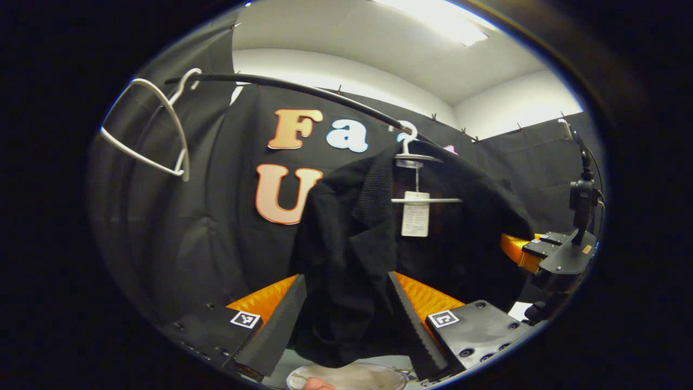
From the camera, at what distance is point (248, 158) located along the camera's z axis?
81.6cm

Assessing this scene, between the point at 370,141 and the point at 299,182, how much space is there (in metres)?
0.484

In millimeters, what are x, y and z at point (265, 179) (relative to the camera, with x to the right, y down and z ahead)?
(-405, -101, 802)

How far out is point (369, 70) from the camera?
1499 millimetres

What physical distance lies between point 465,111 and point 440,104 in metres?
0.397

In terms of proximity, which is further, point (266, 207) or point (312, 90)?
point (266, 207)

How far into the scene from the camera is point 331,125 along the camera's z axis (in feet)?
3.023

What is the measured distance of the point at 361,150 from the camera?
0.921 metres

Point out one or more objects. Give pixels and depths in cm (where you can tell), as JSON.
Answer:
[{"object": "bare clothes rail", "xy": [303, 86], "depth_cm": 23.2}, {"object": "hamper", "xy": [346, 372]}]

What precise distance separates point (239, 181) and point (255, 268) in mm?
536

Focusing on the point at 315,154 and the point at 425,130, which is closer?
the point at 315,154

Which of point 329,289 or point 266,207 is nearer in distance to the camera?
point 329,289

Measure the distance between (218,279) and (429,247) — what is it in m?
0.988

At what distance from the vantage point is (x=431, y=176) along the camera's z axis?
0.298m

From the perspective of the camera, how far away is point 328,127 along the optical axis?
915 millimetres

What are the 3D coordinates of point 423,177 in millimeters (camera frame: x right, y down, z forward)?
(150, -41, 307)

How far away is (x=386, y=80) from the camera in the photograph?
5.143 ft

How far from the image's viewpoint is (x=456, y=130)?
1.103 meters
